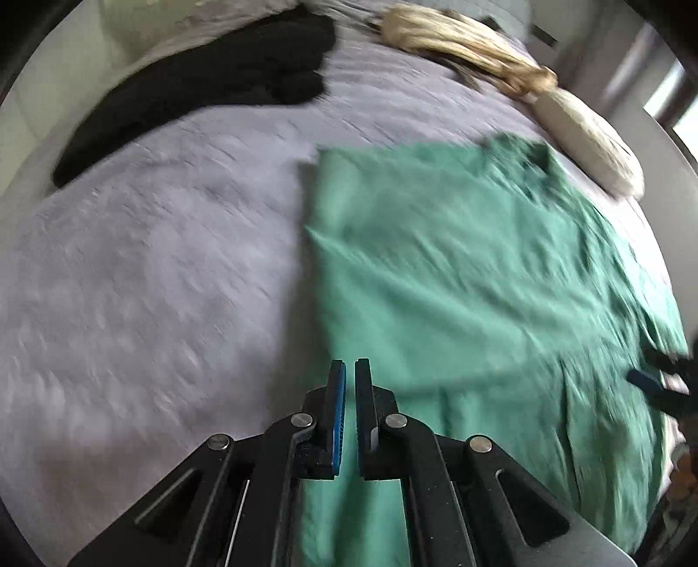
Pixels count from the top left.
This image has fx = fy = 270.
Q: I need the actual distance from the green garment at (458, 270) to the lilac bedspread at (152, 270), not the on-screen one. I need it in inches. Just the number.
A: 9.2
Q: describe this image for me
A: A gripper is held over a bed with a greyish-purple cover, where a green garment is spread out with black and beige fabric items further back.
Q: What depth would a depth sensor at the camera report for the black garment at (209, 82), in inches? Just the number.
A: 8.7
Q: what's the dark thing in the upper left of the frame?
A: It looks like a black piece of clothing or fabric lying on the bed.
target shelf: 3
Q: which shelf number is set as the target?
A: Shelf 3
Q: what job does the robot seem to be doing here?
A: Folding or handling clothes on a bed
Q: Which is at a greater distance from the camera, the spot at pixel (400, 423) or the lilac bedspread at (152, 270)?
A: lilac bedspread at (152, 270)
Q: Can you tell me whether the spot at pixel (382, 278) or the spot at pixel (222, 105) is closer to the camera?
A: spot at pixel (382, 278)
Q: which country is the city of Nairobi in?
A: Kenya
